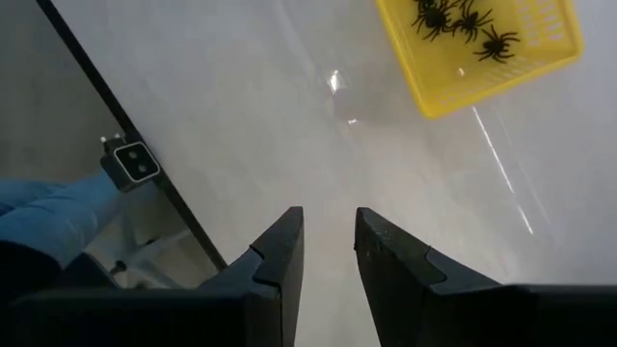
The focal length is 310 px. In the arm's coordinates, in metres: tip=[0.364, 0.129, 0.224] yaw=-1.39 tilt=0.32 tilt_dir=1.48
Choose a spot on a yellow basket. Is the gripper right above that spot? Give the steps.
Yellow basket: pixel (461, 79)
Spot straight below the gripper: (384, 132)
Error right in the picture ≈ 0.063 m
Error up in the picture ≈ 0.051 m
Picture right, in the arm's axes = (cos(yaw), sin(yaw)) = (cos(-1.39), sin(-1.39)) = (0.180, -0.984)
Picture up, in the arm's axes = (-sin(yaw), cos(yaw)) = (0.984, 0.180)
Move = error right * picture right + error up * picture up = 0.063 * (0.180, -0.984) + 0.051 * (0.984, 0.180) = (0.062, -0.053) m
New position = tip + move = (0.364, 0.129) + (0.062, -0.053) = (0.426, 0.076) m
Length of the move = sqrt(0.062^2 + (-0.053)^2) = 0.082 m
Lined up (within 0.02 m)? 0.082 >= 0.02, so no
